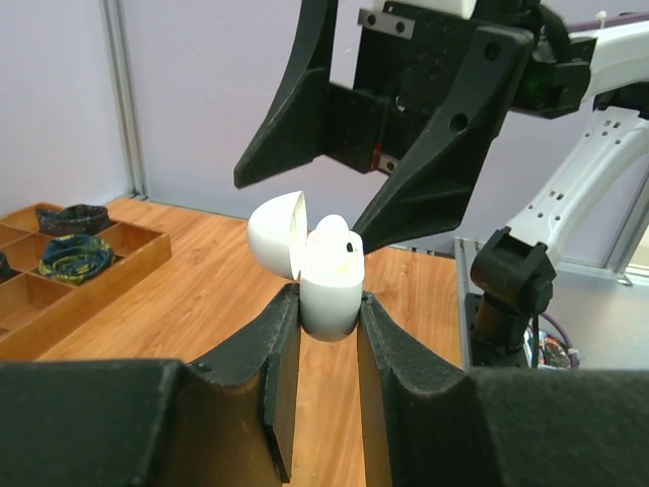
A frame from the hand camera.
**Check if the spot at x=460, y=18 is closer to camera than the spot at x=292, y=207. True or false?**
false

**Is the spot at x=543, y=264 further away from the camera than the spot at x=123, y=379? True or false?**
true

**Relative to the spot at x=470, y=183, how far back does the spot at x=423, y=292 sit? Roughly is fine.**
approximately 42 cm

